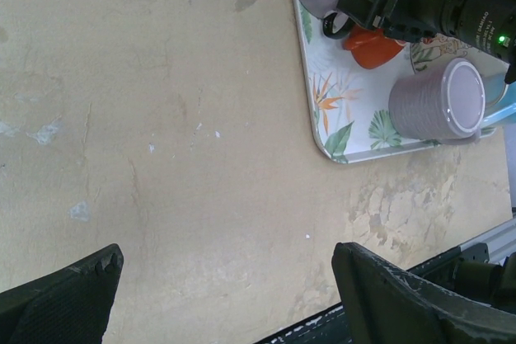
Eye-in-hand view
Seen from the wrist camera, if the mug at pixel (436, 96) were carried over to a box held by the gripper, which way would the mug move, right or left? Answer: Left
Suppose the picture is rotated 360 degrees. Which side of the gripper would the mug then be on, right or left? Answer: Right
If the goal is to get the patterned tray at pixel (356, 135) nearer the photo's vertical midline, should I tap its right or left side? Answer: Right
